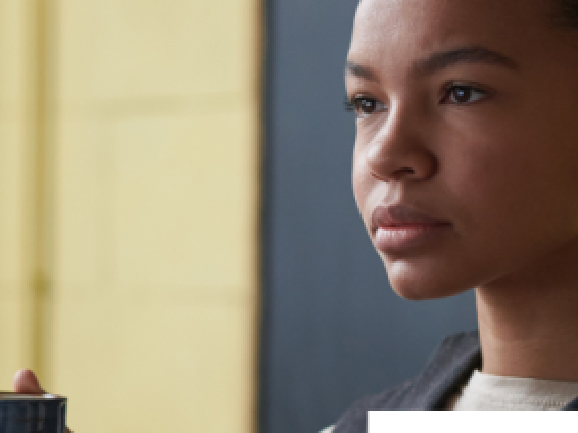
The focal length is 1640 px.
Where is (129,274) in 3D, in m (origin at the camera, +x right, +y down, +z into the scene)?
(-0.22, 0.08, 2.25)

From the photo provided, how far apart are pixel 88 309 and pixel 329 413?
446 millimetres

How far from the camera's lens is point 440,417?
974 mm

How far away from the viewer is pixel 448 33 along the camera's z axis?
88cm

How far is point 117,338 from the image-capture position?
7.42ft

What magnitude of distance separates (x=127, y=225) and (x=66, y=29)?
1.00 ft

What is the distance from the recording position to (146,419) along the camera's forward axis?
221cm

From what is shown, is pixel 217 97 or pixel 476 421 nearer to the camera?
pixel 476 421

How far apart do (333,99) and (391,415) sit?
41.5 inches

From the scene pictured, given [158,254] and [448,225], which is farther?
[158,254]

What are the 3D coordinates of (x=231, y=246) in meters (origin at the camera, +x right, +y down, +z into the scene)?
(-0.07, 0.04, 2.13)

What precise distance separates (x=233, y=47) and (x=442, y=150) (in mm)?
1285

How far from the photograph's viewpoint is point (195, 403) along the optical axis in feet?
7.10

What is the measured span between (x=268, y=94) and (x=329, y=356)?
1.14ft

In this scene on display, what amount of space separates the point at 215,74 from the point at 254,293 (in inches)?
11.5

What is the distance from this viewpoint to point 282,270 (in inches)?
81.9

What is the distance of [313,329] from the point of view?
2.04m

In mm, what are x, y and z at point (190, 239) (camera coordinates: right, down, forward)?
(-129, 31, 2172)

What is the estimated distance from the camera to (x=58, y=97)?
92.7 inches

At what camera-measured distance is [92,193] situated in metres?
2.30

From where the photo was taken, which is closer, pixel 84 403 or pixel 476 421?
pixel 476 421
